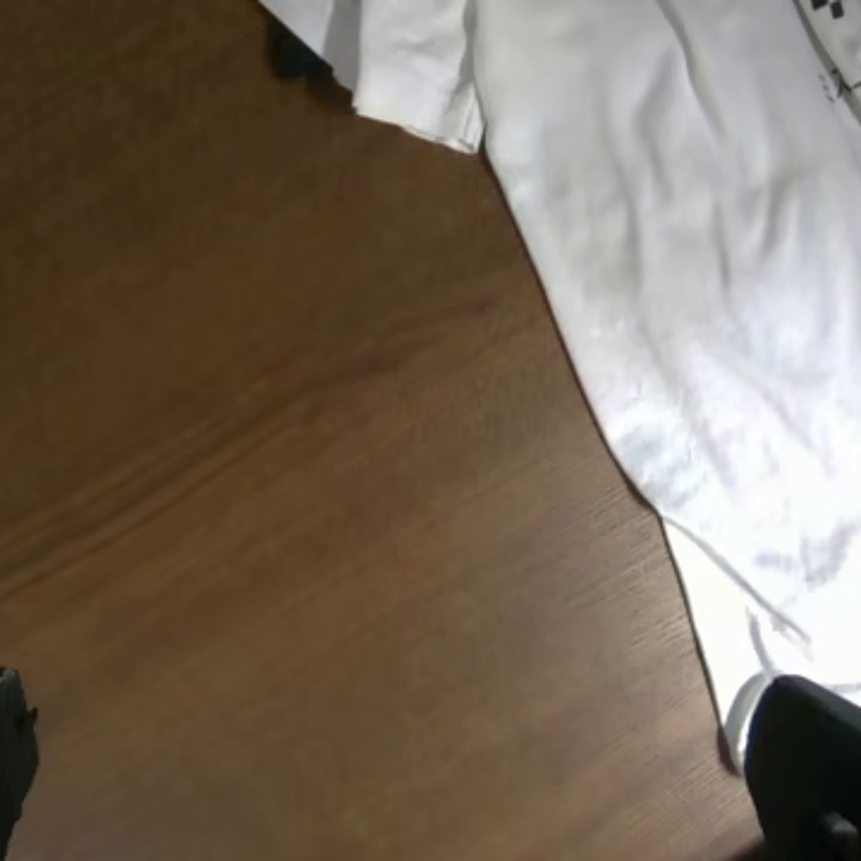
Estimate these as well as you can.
1. Camera distance of the white T-shirt near [756, 312]?
36.1 cm
2. Is the white T-shirt near [756, 312] sitting left or right of the fingertips?
Right
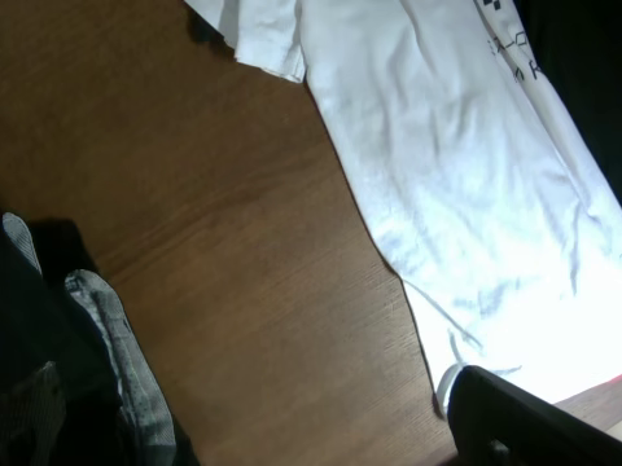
3. Camera distance of the white T-shirt near [441, 154]?
35.9 cm
4. Is the white T-shirt near [441, 154] sitting left or right of the fingertips?
Right
